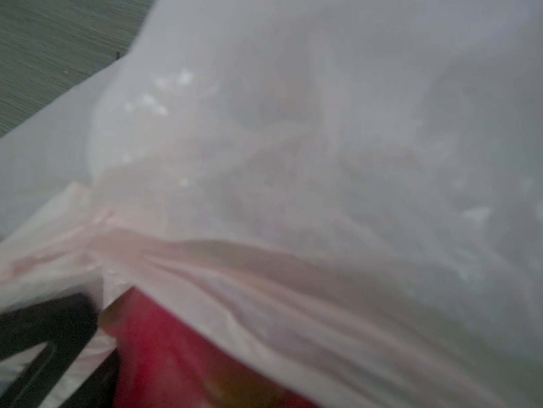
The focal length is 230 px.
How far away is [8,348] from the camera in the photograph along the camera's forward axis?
53 millimetres

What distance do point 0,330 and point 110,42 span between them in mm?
271

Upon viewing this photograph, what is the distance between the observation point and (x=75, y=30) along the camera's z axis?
22.1 cm

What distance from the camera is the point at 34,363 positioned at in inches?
2.35

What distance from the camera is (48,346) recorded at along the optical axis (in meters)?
0.062

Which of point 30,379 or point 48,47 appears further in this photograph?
point 48,47

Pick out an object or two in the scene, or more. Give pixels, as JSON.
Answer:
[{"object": "magenta dragon fruit", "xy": [174, 353]}]

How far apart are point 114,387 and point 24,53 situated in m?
0.341

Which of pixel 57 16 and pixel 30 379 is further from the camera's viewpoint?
pixel 57 16

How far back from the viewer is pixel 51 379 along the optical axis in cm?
6.3

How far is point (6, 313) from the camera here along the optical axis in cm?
5.9

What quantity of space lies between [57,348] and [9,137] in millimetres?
262

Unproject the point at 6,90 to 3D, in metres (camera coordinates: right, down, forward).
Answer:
(-0.284, -0.115, 0.205)

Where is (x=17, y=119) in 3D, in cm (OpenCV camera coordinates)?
(-26.3, -8.2, 20.0)

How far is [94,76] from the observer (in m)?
0.211

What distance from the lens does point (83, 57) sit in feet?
0.705

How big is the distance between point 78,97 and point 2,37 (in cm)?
13.1
